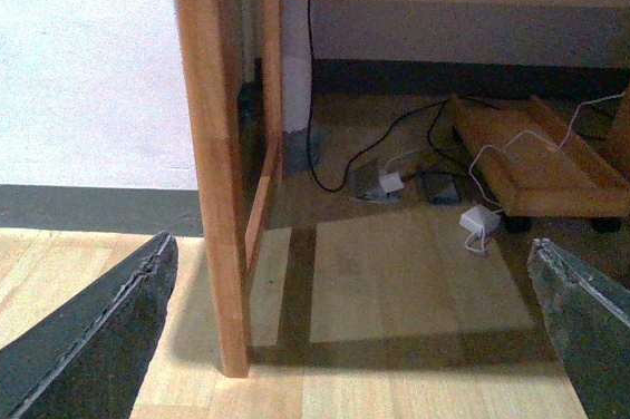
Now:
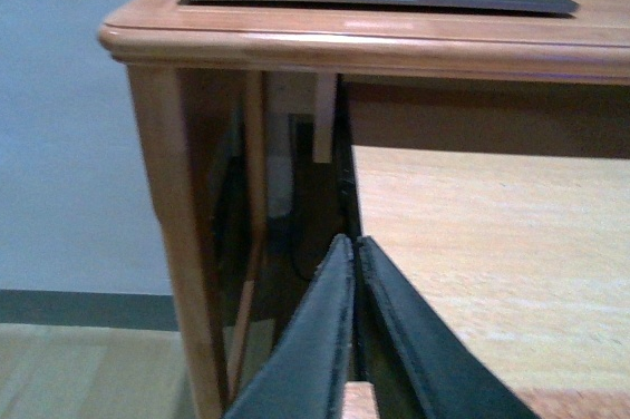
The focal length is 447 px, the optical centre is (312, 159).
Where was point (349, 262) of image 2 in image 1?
on the gripper
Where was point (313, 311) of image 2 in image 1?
on the gripper
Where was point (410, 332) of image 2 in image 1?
on the gripper
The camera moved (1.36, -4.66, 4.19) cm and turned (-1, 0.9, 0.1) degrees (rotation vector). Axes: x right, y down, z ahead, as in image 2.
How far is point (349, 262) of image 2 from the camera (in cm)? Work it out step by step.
In image 1: it moves with the camera, so can't triangulate
Depth by eye ~ 8.7 cm
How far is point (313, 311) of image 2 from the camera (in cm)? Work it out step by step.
In image 1: it moves with the camera, so can't triangulate
Depth by eye ~ 7.3 cm
